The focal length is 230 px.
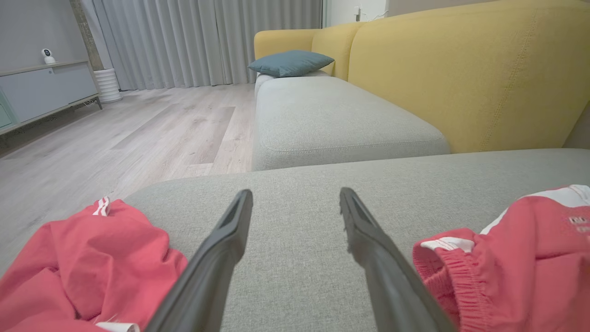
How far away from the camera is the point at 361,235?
0.256 feet

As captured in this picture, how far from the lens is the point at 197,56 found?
3.174 m

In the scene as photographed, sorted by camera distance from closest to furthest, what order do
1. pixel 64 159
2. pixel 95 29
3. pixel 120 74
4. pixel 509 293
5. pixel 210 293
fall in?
pixel 210 293 → pixel 509 293 → pixel 64 159 → pixel 95 29 → pixel 120 74

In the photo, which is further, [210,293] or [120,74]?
[120,74]

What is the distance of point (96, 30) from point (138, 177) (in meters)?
3.043

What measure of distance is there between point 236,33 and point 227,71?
0.528 m

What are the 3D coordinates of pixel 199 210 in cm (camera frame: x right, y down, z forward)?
(-13.6, 4.9, 32.0)

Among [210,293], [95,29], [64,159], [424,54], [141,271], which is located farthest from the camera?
[95,29]

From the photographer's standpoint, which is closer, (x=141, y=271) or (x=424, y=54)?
(x=141, y=271)

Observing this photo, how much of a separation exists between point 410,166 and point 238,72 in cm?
352.0

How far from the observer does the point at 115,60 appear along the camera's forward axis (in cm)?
305.8

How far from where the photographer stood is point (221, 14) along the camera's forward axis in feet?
9.813

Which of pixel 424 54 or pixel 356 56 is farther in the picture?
pixel 356 56

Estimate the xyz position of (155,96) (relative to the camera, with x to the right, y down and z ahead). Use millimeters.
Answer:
(-1786, -1018, 2837)

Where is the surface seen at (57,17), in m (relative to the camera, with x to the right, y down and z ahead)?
(-2.459, -1.647, 2.137)

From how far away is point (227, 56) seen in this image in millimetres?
3257

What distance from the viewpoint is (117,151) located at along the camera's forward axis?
1404 mm

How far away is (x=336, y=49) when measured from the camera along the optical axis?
1.637 metres

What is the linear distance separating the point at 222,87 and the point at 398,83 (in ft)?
9.257

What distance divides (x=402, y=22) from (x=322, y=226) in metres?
1.060

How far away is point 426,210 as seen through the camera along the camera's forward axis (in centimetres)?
28.6

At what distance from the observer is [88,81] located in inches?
85.57

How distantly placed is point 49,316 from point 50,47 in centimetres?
326.1
